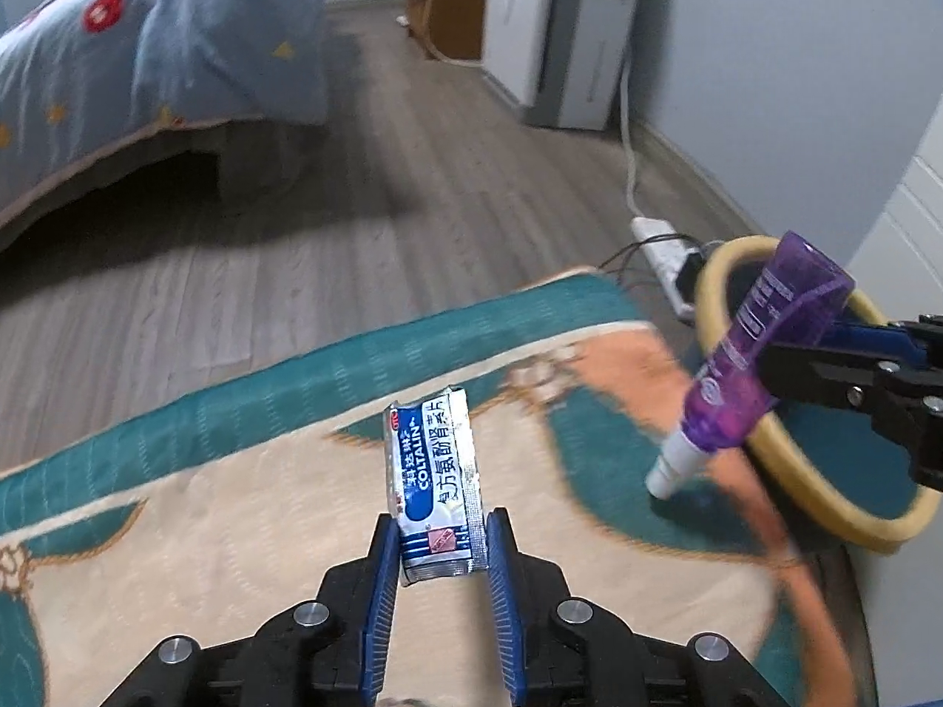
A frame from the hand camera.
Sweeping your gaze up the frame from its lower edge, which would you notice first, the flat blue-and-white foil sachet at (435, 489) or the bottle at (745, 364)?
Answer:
the flat blue-and-white foil sachet
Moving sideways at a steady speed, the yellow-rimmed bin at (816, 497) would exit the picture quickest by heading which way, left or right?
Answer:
right
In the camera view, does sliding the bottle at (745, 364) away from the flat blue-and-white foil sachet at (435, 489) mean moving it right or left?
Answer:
right
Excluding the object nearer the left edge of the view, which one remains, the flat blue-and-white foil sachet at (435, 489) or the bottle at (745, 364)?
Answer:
the bottle
